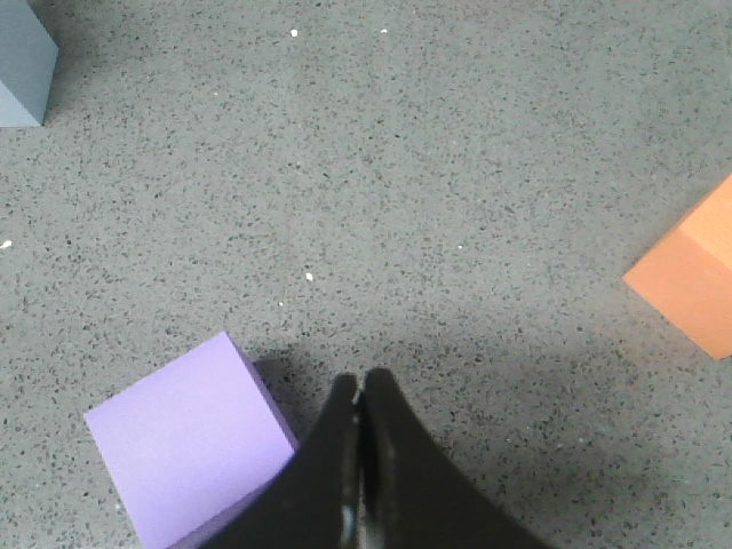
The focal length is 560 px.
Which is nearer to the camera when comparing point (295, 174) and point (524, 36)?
point (295, 174)

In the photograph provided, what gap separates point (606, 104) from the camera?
0.344 m

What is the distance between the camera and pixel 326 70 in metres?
0.354

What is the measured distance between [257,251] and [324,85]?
11.7 cm

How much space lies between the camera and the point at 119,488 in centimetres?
20.6

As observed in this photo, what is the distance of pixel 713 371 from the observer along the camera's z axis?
28.2cm

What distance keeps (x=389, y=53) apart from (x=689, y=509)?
0.971 feet

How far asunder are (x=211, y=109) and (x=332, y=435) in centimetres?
29.4

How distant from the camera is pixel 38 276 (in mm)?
301

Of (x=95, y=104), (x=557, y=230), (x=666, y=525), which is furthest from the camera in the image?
(x=95, y=104)

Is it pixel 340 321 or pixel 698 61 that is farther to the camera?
pixel 698 61

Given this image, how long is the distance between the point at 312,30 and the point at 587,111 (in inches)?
7.06

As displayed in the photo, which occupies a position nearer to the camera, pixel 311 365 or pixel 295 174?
pixel 311 365

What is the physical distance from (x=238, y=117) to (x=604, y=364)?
0.246m

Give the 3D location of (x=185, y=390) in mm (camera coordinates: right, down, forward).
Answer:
(-68, 50, 219)

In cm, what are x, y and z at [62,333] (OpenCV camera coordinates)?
(-15.3, 3.7, 29.0)

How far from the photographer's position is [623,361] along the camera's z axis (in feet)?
0.932

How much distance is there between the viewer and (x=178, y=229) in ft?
1.024

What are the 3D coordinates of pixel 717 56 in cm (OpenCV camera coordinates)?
(22.5, -12.9, 35.8)

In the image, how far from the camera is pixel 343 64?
35.5 cm

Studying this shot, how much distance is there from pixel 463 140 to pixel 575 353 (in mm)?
137

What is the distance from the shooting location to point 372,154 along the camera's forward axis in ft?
1.084

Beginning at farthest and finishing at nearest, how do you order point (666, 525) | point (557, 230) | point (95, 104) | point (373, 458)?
point (95, 104), point (557, 230), point (666, 525), point (373, 458)
